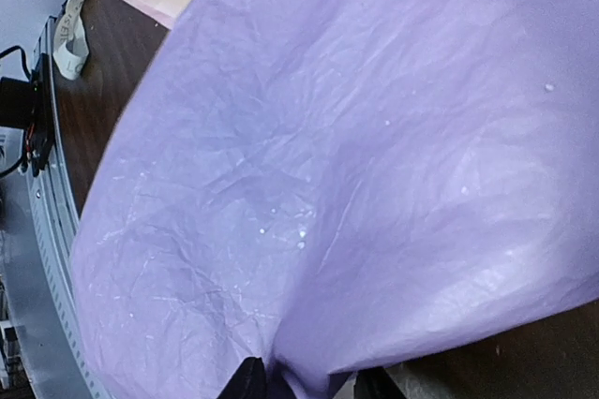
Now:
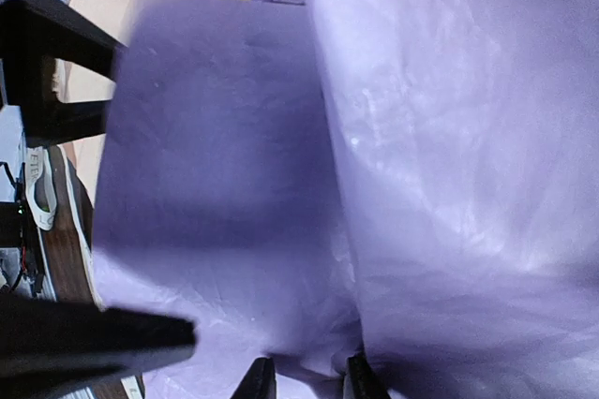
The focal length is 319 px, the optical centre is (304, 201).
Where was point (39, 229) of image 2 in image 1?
[56, 101]
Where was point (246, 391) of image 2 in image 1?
on the gripper
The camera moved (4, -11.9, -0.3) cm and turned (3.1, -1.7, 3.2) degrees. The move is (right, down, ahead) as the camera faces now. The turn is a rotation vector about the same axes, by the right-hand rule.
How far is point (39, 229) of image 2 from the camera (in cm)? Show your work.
In image 1: (56, 101)
Lens distortion: too large to triangulate
Estimated depth ≈ 29.2 cm
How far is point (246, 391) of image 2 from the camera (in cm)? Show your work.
In image 1: it moves with the camera, so can't triangulate
Estimated depth ≈ 7.1 cm
